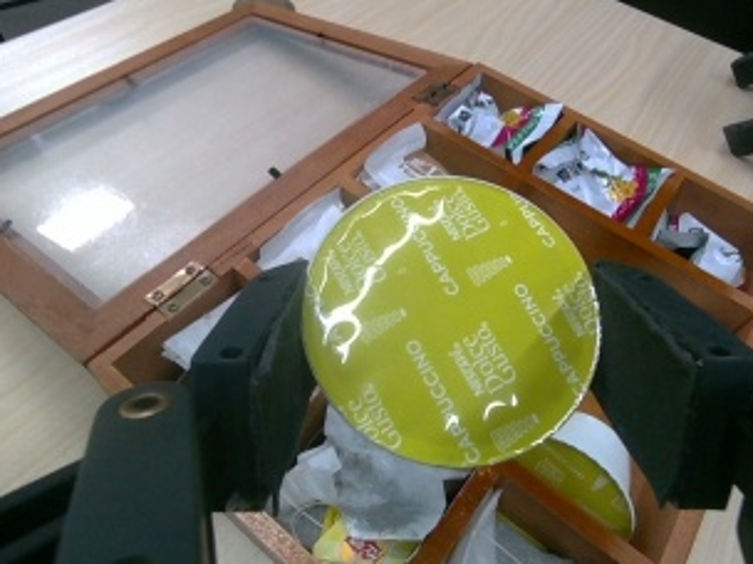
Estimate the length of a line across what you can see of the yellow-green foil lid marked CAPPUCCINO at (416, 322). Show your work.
True span ≈ 4.9 cm
Opposite edges: (305, 322), (598, 322)
Span in pixels = 598 − 305 = 293 px
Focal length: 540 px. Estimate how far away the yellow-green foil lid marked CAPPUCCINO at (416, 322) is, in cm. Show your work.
Depth = focal length × true span / span in pixels = 540 × 4.9 / 293 = 9.0 cm
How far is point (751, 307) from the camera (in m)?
0.230
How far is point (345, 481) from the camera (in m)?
0.180
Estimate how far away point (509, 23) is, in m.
0.455
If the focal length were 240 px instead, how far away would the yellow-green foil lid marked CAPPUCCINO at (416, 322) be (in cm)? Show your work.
Depth = focal length × true span / span in pixels = 240 × 4.9 / 293 = 4.0 cm
